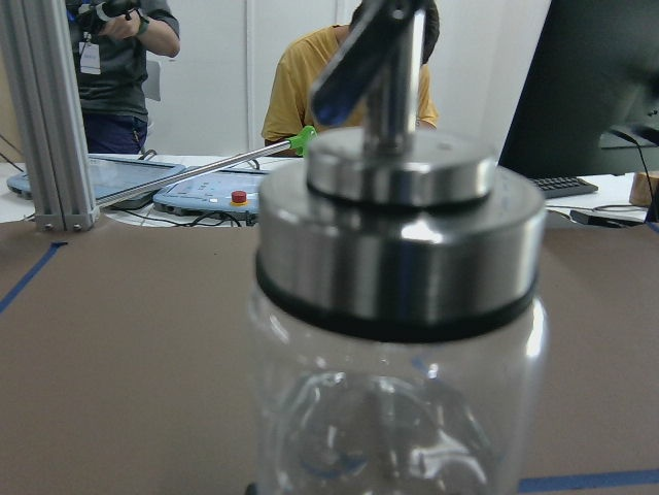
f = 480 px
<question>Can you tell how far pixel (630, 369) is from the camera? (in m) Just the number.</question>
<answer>0.412</answer>
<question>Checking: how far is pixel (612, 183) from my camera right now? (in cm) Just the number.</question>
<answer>121.7</answer>
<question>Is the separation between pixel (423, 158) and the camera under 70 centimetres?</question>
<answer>Yes.</answer>
